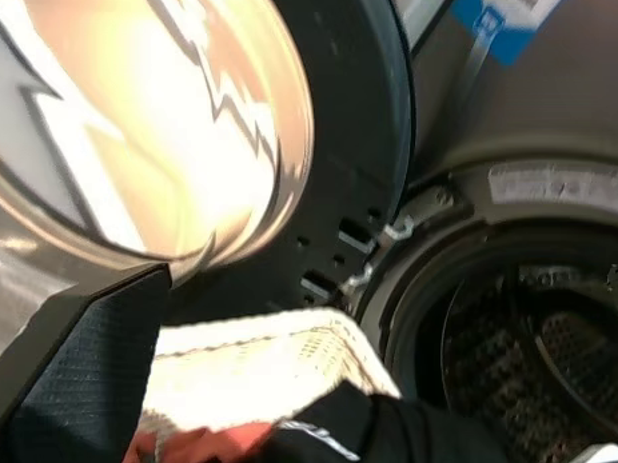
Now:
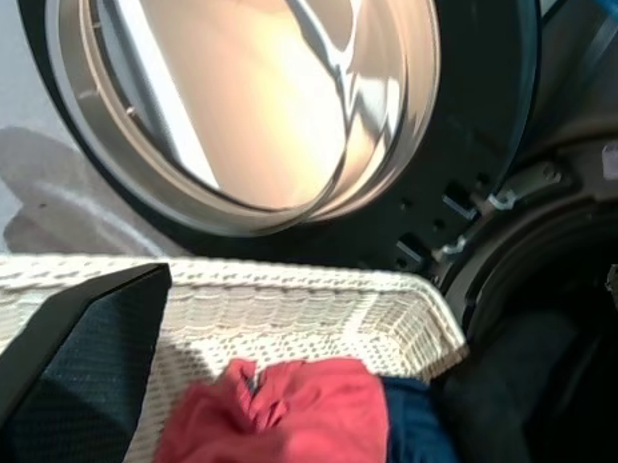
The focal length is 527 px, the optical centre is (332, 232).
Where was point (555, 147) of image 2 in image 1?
[446, 171]
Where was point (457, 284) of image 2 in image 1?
[370, 311]
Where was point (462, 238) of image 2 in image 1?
[369, 266]
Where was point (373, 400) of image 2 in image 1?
hidden
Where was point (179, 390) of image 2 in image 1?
out of view
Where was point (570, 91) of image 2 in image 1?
[451, 116]
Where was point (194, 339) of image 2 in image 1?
hidden
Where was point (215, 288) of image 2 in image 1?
hidden
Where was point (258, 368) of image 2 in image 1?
[161, 440]
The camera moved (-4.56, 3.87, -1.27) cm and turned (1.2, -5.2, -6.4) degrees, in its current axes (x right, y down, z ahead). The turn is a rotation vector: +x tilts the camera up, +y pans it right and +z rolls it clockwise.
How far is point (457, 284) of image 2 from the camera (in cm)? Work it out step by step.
Same point in image 1: (370, 311)
Lens distortion: small
Without the rotation = (370, 311) rotated by (-1.2, 5.2, 6.4) degrees = (409, 330)
Shift in x = 409 - 457 = -48 px
Pixels from centre = 409 - 332 = 77 px
Depth = (focal length * move right - pixels from centre * move ahead) / shift = (527 * (-4.56) - 77 * (-1.27)) / (-48) = (-2403.12 - (-97.79)) / (-48) = -2305.33 / (-48) = 48.0 cm
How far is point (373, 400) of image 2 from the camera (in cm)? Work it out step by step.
Same point in image 1: hidden, so can't triangulate
Depth by eye: about 33.6 cm
